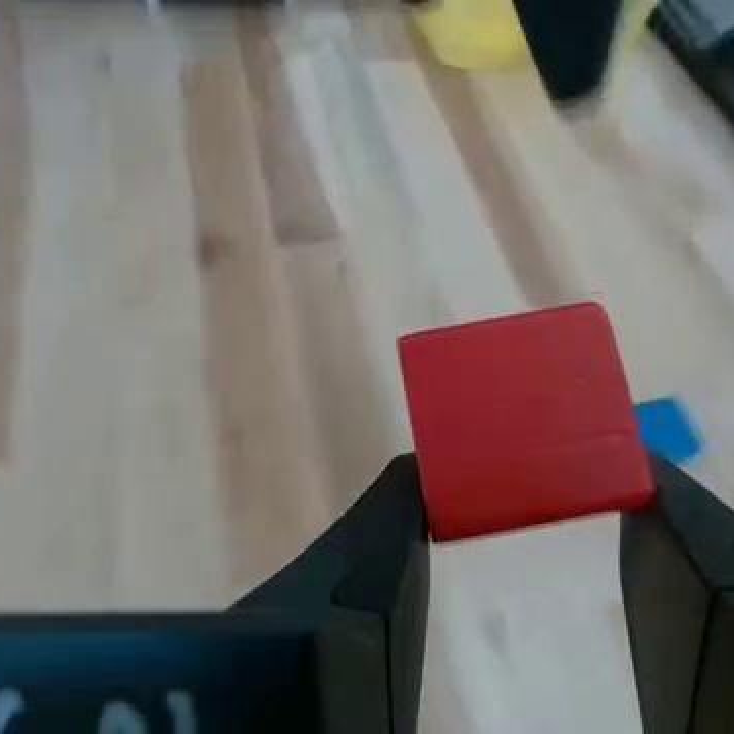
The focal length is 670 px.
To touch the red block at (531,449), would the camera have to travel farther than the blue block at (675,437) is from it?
no

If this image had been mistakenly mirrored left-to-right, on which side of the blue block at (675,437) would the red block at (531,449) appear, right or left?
right

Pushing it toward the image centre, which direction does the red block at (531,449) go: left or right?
left

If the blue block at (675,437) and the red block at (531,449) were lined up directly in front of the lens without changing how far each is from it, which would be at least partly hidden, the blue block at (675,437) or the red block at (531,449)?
the blue block

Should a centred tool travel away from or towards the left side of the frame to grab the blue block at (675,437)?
away from

